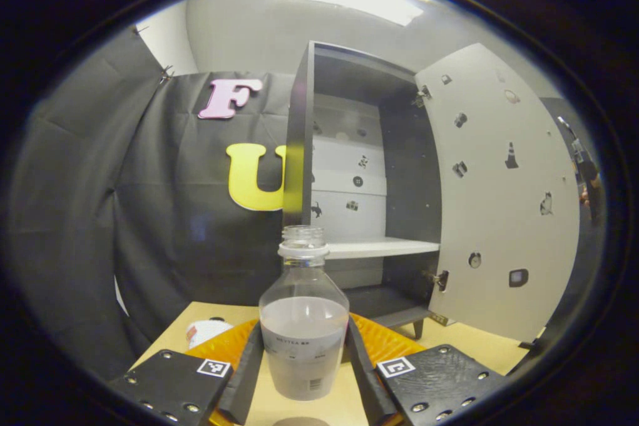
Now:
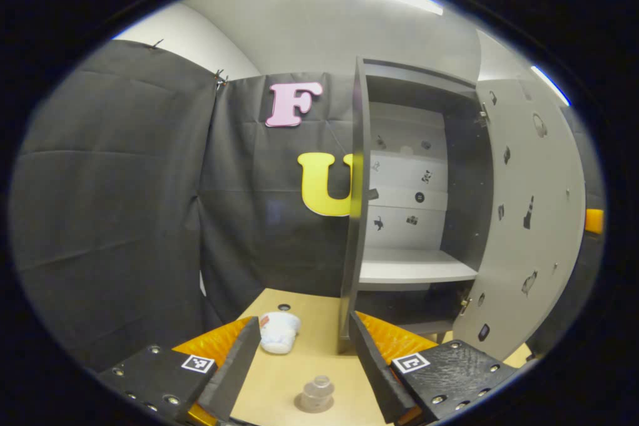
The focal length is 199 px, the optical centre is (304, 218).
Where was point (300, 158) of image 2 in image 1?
[229, 149]
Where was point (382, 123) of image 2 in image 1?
[318, 111]
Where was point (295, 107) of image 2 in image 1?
[232, 101]
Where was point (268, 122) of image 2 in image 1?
[201, 114]
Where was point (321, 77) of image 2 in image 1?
[263, 76]
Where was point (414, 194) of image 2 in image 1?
[352, 178]
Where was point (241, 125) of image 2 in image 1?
[173, 116]
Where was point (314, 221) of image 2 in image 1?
[241, 219]
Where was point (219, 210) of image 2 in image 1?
[137, 207]
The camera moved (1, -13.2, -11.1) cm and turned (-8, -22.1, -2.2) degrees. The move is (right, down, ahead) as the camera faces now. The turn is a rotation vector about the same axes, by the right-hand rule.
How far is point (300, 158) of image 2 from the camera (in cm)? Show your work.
Same point in image 1: (229, 149)
Lens distortion: too large to triangulate
Depth by eye: about 86.8 cm
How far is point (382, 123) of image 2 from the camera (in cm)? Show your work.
Same point in image 1: (318, 111)
Lens distortion: too large to triangulate
Depth by eye: about 62.8 cm
